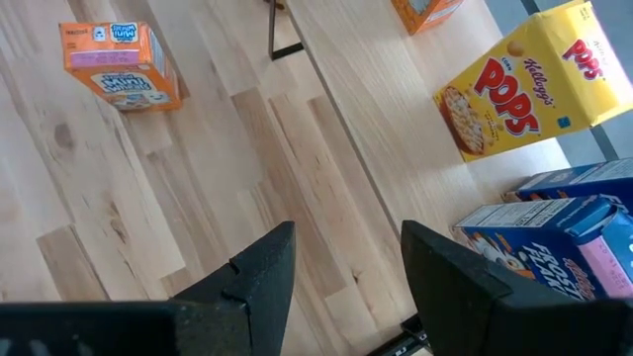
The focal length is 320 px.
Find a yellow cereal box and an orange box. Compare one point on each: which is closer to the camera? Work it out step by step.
Yellow cereal box: pixel (546, 85), depth ≈ 20.0 cm
Orange box: pixel (115, 59), depth ≈ 28.3 cm
Depths: 20.0 < 28.3
Closer to the camera: yellow cereal box
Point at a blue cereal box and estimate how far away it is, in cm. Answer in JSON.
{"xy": [559, 238], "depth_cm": 18.1}
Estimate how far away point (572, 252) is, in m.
0.176
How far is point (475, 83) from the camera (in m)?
0.251
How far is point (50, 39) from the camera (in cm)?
39.0
